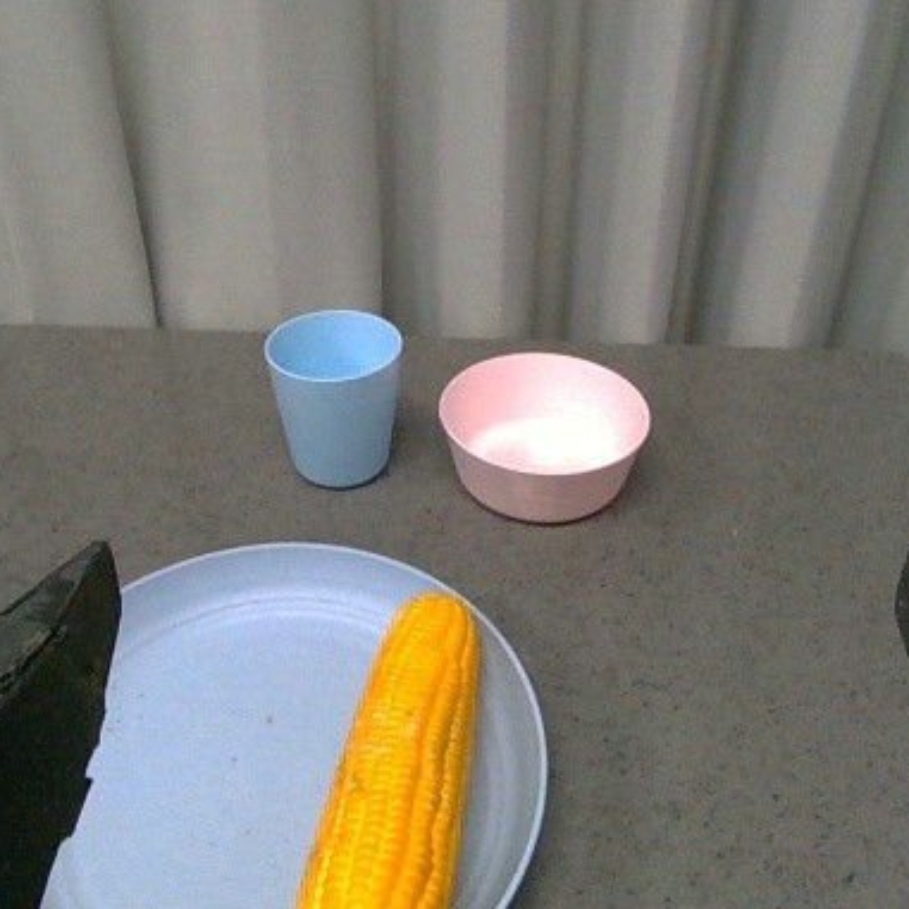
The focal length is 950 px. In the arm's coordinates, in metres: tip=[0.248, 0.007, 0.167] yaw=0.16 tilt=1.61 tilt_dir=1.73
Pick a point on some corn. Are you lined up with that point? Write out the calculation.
Corn: at (399, 745)
Going straight down, the gripper lands: below the picture
Gap right in the picture ≈ -0.019 m
Gap up in the picture ≈ 0.160 m
Picture right, in the arm's axes = (cos(yaw), sin(yaw)) = (cos(0.16), sin(0.16)) = (0.987, 0.159)
Picture up, in the arm's axes = (-sin(yaw), cos(yaw)) = (-0.159, 0.987)
Move = gap right · picture right + gap up · picture up = -0.019 · (0.987, 0.159) + 0.160 · (-0.159, 0.987) = (-0.044, 0.155) m
New position = tip + move = (0.248, 0.007) + (-0.044, 0.155) = (0.204, 0.162) m
Distance to move = √((-0.044)² + 0.155²) = 0.161 m
Lined up (within 0.02 m)? 0.161 ≥ 0.02, so no
